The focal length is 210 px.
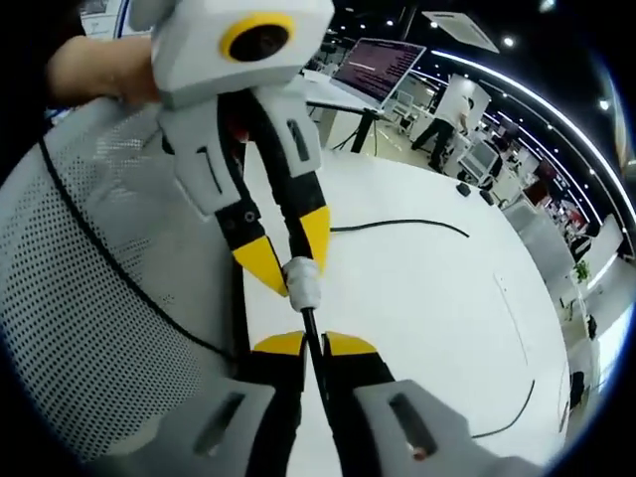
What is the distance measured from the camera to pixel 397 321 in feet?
0.860

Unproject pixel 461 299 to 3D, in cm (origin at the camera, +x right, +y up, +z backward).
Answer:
(26.8, -11.0, -31.8)

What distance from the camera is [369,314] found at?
0.259 m

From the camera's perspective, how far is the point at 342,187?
0.428m

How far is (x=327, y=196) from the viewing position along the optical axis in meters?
0.395

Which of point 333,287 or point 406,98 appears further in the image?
point 406,98

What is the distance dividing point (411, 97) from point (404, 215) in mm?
4451

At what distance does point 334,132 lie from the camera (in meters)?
1.902

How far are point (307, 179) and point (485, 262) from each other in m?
0.545

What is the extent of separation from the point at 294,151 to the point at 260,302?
0.181m

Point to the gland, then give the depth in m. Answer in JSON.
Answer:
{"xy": [301, 278], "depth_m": 0.118}

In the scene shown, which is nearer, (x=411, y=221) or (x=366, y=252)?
(x=366, y=252)

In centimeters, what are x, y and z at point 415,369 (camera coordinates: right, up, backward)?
(12.9, -17.0, -21.9)

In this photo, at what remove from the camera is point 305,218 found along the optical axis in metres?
0.121

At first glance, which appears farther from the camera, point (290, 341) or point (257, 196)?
point (257, 196)

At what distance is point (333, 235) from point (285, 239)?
0.256ft

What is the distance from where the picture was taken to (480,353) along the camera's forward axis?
0.250 metres

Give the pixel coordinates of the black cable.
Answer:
(309, 322)

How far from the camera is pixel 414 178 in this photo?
58.4 cm
